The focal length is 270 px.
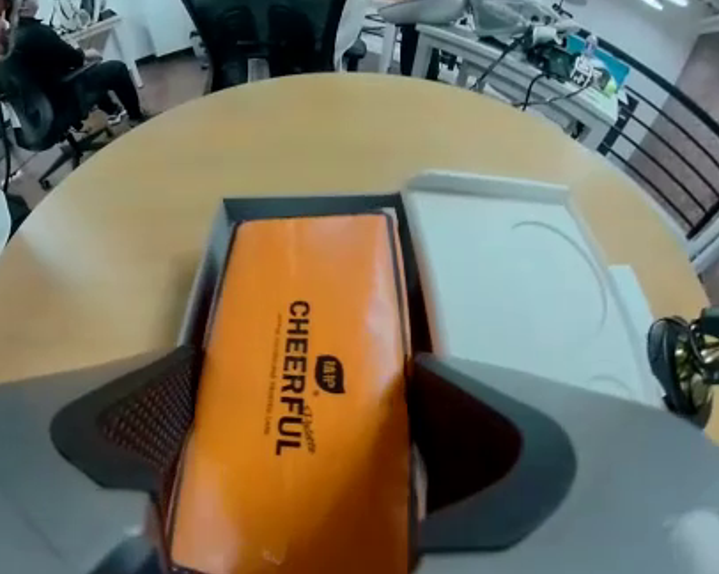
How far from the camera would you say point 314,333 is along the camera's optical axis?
9.0 centimetres

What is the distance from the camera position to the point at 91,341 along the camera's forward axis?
6.00 inches

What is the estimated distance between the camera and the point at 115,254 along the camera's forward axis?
188 mm

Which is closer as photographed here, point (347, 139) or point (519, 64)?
point (347, 139)

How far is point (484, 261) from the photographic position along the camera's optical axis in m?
0.15

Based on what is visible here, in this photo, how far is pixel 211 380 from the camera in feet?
0.26

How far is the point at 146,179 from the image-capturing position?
233 millimetres

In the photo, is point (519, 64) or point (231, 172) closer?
point (231, 172)

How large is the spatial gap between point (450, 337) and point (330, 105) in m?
0.39

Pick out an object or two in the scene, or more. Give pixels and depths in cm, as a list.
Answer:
- orange tissue pack (298, 390): 8.2 cm
- grey container (271, 209): 17.0 cm

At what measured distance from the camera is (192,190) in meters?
0.24

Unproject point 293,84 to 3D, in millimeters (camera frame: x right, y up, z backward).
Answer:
(-109, 360, -379)

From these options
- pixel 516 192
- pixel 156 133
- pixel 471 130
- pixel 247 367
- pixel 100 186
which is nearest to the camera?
pixel 247 367

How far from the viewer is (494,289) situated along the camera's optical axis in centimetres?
14.5

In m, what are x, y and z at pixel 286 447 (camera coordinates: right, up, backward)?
(-0.020, -0.048, -0.074)

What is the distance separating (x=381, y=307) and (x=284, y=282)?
0.119ft

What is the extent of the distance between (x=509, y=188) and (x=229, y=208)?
0.20 meters

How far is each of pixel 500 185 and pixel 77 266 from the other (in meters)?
0.38
